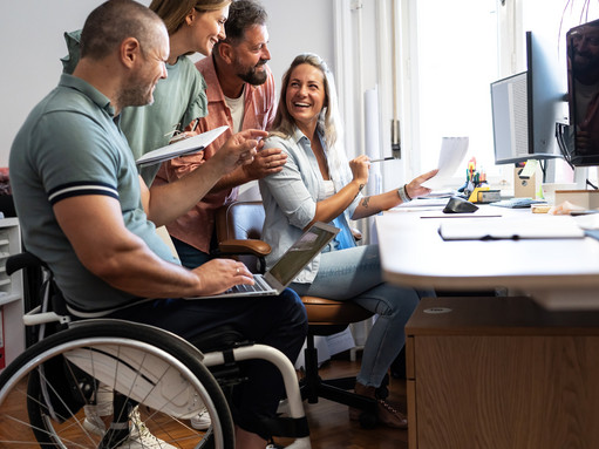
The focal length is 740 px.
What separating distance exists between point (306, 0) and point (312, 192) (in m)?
1.47

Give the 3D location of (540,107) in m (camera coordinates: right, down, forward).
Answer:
(0.71, -0.35, 2.16)

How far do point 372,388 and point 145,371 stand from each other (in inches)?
47.4

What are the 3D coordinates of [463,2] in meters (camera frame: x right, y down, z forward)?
(0.80, -1.08, 3.57)

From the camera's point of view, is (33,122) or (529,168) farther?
(529,168)

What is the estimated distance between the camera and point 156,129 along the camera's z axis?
2.17 meters

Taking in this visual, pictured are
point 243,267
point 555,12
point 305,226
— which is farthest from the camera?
point 555,12

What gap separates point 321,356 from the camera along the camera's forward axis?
3.27 m

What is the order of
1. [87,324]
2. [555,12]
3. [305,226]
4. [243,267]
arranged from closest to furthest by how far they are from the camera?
[87,324] < [243,267] < [305,226] < [555,12]

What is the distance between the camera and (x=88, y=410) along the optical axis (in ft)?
5.38

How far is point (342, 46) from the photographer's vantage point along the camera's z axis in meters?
3.53

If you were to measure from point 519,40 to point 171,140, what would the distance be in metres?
1.99

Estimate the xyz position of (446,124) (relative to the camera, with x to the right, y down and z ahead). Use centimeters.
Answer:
(72, -49, 364)

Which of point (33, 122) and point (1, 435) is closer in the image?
point (33, 122)

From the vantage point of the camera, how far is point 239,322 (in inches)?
61.9

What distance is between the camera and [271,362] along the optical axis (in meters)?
1.57

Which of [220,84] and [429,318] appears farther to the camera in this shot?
[220,84]

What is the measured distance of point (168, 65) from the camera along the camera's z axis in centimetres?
222

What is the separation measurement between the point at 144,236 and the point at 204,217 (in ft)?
3.31

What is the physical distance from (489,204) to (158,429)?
1.28m

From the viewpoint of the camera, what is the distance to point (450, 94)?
3.62 meters

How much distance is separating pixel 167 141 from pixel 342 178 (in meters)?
0.76

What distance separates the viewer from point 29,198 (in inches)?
55.4
